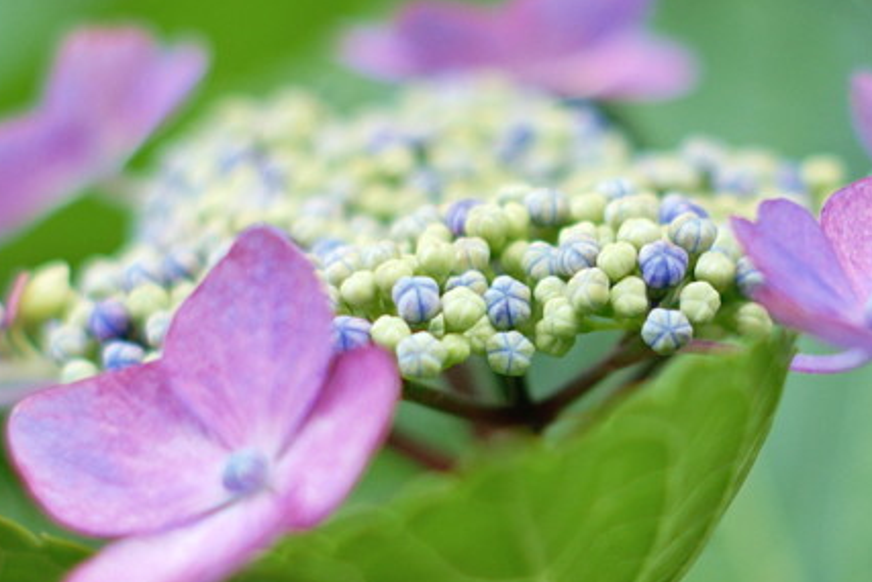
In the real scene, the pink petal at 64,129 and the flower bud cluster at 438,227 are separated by four centimetres, point to point.
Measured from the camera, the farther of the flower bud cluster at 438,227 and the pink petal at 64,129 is the pink petal.
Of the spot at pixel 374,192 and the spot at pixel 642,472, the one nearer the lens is the spot at pixel 642,472.
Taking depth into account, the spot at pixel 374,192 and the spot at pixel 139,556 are four centimetres apart.
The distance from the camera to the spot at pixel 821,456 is twenty-four centimetres.
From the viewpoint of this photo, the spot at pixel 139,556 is sixteen centimetres away.
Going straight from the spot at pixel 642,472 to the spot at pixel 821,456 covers nine centimetres.
